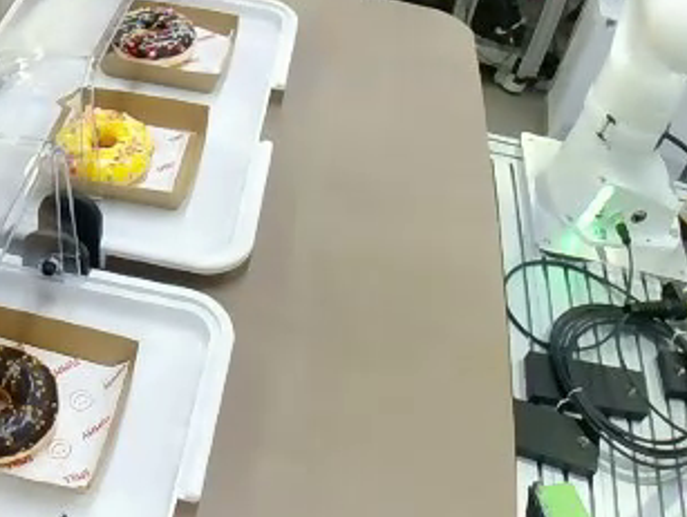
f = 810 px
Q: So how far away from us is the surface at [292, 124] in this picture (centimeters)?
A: Around 85.6 centimetres
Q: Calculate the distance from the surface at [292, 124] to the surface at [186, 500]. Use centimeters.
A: Around 45.3 centimetres
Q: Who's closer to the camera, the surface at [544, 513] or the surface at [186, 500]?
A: The surface at [544, 513]
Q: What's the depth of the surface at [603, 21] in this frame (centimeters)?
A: Around 222.0 centimetres
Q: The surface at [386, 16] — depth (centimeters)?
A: Around 105.2 centimetres
